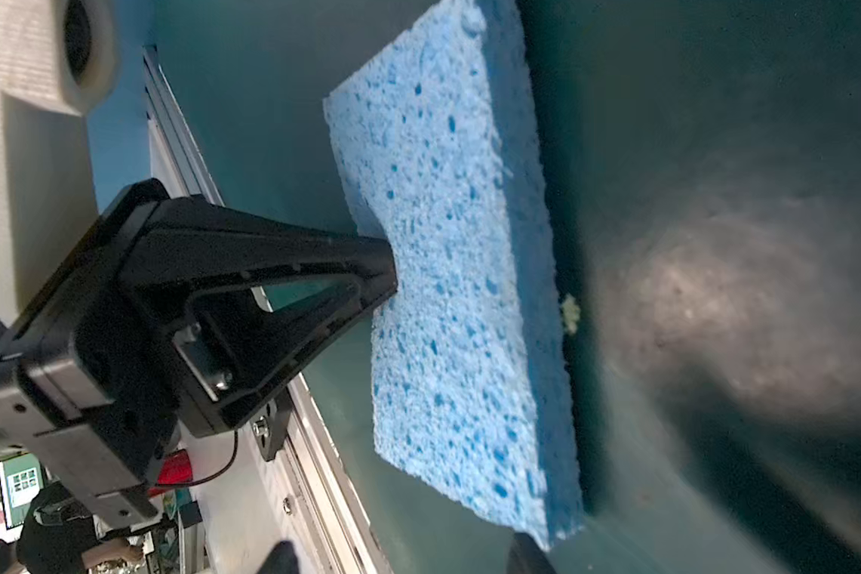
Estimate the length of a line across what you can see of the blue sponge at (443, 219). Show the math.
Real size: about 11.9 cm
Endpoints: (416, 21), (486, 519)
Apparent size = sqrt((486 - 416)^2 + (519 - 21)^2) = 503 px
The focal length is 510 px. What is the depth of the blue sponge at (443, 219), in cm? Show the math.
Distance = focal length * real size / apparent size = 510 * 11.9 / 503 = 12.1 cm
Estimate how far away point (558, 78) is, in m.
0.112
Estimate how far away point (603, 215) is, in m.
0.108
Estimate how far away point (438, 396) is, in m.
0.145
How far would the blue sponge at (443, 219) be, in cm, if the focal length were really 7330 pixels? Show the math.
Distance = focal length * real size / apparent size = 7330 * 11.9 / 503 = 173.4 cm
